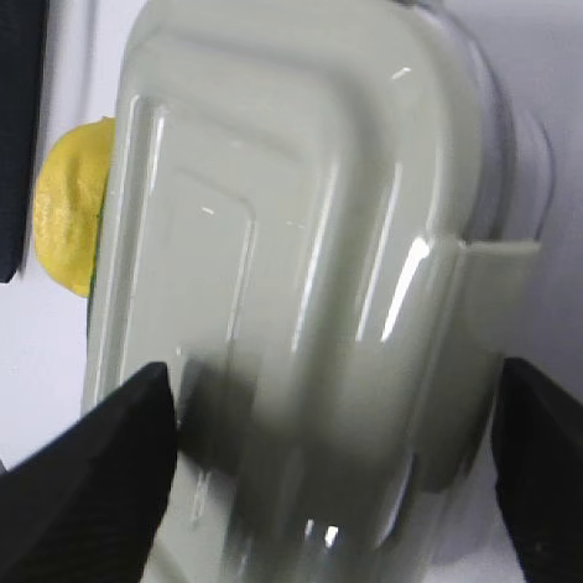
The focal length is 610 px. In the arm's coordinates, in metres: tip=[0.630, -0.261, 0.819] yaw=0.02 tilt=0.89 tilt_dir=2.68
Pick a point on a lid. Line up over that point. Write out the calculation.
Lid: pixel (298, 248)
Going straight down, the gripper lands at: (332, 402)
Offset right in the image ≈ 0.021 m, ignoring height (the point only appears left of the landing spot because of the viewpoint)
Offset up in the image ≈ 0.031 m
Image right, in the arm's axes = (cos(yaw), sin(yaw)) = (cos(0.02), sin(0.02)) = (1.000, 0.020)
Image up, in the arm's axes = (-sin(yaw), cos(yaw)) = (-0.020, 1.000)
Move = offset right * image right + offset up * image up = 0.021 * (1.000, 0.020) + 0.031 * (-0.020, 1.000) = (0.020, 0.031) m
Goal = tip + move = (0.630, -0.261) + (0.020, 0.031) = (0.650, -0.230) m
Length of the move = sqrt(0.020^2 + 0.031^2) = 0.037 m
Already lined up (within 0.02 m)? 0.037 >= 0.02, so no
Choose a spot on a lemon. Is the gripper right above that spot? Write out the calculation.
Lemon: pixel (63, 217)
Going straight down, the gripper lands at: (332, 402)
Offset right in the image ≈ -0.123 m
Offset up in the image ≈ 0.039 m
Image right, in the arm's axes = (cos(yaw), sin(yaw)) = (cos(0.02), sin(0.02)) = (1.000, 0.020)
Image up, in the arm's axes = (-sin(yaw), cos(yaw)) = (-0.020, 1.000)
Move = offset right * image right + offset up * image up = -0.123 * (1.000, 0.020) + 0.039 * (-0.020, 1.000) = (-0.124, 0.037) m
Goal = tip + move = (0.630, -0.261) + (-0.124, 0.037) = (0.506, -0.224) m
Length of the move = sqrt((-0.124)^2 + 0.037^2) = 0.129 m
Lined up (within 0.02 m)? 0.129 >= 0.02, so no
